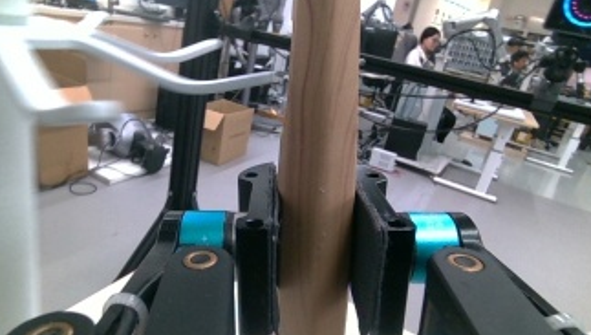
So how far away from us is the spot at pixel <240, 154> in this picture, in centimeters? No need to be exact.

290

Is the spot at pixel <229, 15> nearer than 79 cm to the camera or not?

no

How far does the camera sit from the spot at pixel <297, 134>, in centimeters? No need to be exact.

9

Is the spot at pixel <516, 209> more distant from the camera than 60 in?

yes

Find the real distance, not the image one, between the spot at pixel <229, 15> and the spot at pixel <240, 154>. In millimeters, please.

1709

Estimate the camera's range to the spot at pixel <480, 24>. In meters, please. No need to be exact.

2.64

